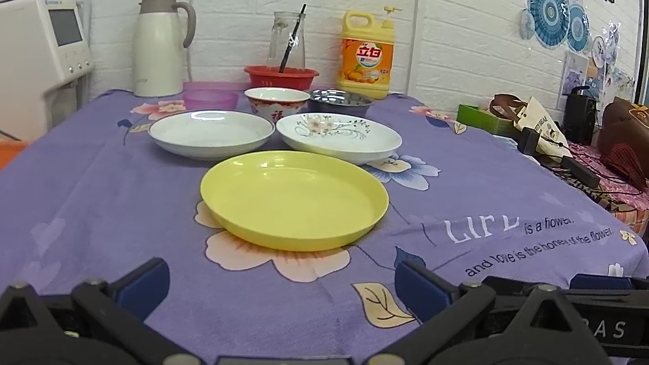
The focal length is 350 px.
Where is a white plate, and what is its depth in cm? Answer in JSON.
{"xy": [354, 139], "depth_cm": 52.8}
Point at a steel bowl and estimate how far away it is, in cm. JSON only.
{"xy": [341, 106], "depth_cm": 58.3}
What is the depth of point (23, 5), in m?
0.527
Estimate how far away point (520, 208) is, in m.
0.357
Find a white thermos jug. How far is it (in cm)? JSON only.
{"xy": [159, 45], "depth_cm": 73.5}
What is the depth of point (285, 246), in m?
0.265
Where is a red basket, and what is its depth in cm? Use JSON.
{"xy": [263, 76], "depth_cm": 77.9}
